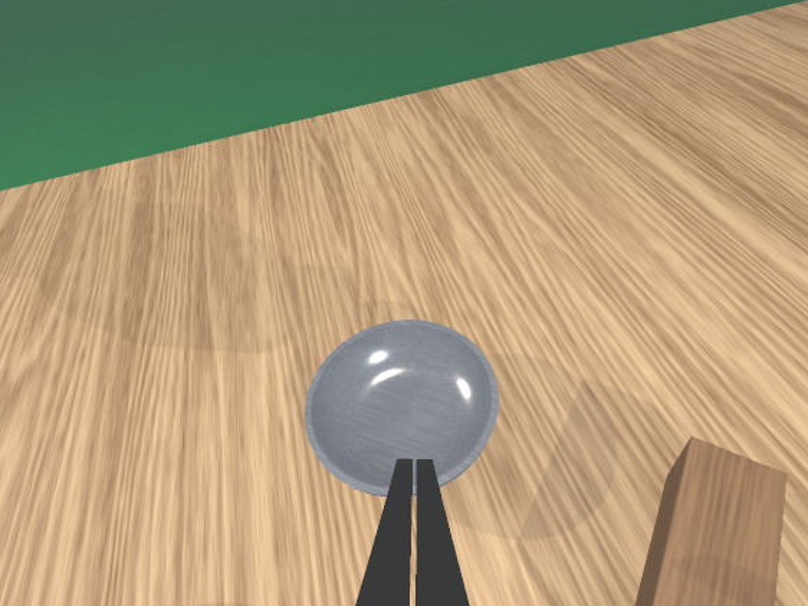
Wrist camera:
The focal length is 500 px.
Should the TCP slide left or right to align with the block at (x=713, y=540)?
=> right
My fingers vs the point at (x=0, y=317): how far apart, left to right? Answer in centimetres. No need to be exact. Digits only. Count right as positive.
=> -27
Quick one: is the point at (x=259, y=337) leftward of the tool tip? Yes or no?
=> Yes.
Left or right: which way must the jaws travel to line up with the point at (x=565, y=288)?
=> right
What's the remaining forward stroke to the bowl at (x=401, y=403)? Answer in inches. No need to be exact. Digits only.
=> 4
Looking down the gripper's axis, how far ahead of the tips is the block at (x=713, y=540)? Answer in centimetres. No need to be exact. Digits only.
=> 1
